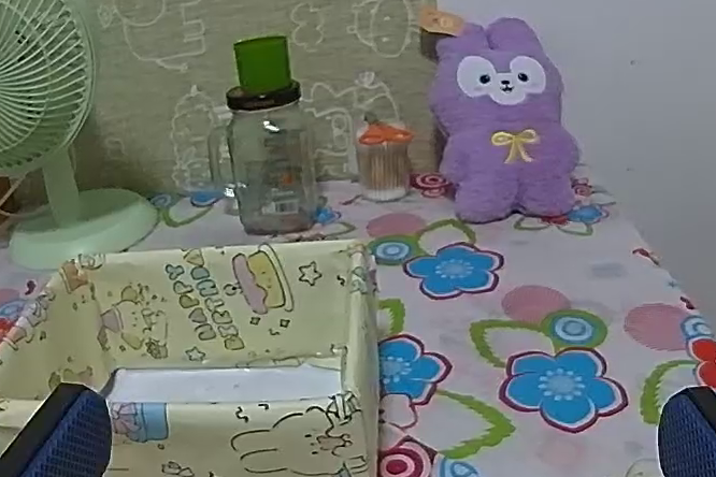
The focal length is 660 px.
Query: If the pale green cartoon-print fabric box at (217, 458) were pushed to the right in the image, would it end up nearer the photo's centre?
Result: Yes
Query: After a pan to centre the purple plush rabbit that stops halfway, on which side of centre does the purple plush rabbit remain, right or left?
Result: Right
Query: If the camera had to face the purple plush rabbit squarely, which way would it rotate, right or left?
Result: Right
